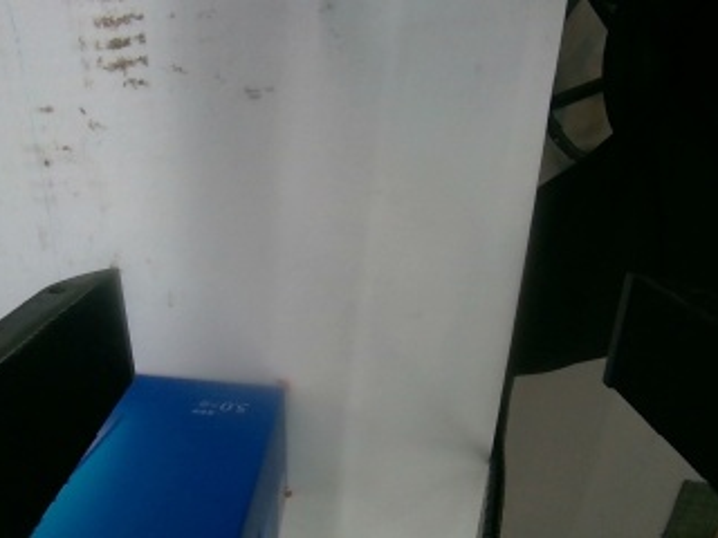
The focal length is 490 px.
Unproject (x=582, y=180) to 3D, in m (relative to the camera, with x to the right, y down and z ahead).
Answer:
(0.199, -0.080, 0.454)

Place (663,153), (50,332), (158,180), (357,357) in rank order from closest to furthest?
(50,332), (158,180), (357,357), (663,153)

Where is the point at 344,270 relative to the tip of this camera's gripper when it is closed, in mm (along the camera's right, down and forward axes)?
(-10, -7, 191)

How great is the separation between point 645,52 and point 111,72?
0.441 m

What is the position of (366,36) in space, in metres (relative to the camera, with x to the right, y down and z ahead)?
(0.004, -0.124, 0.262)

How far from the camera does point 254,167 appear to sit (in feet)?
0.932

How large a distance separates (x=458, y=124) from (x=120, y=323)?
0.229 m

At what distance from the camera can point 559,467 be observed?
113.5cm

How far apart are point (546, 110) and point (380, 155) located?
3.64 inches

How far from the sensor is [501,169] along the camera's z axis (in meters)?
0.284

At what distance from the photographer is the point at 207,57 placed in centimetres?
26.5

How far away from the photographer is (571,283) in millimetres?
431

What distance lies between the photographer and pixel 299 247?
30.0 centimetres

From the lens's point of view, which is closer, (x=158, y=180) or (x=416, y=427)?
(x=158, y=180)

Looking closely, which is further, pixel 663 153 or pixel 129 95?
pixel 663 153

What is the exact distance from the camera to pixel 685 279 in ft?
1.320

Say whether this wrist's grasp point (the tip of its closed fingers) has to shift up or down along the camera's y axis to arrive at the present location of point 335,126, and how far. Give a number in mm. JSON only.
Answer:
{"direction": "up", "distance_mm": 89}

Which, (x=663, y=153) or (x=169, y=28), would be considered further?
(x=663, y=153)

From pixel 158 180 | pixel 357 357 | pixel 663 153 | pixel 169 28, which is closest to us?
pixel 169 28

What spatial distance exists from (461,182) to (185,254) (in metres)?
0.174

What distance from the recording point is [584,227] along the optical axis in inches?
16.93

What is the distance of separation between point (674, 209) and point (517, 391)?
73.8cm

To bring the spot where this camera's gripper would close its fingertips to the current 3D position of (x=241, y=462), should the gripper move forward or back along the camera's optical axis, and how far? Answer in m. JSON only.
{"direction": "forward", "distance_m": 0.146}

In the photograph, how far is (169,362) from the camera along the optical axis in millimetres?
328

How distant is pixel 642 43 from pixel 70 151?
47.4cm

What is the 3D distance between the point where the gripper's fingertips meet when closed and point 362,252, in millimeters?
187

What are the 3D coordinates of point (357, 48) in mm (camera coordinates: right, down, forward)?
(-1, -119, 264)
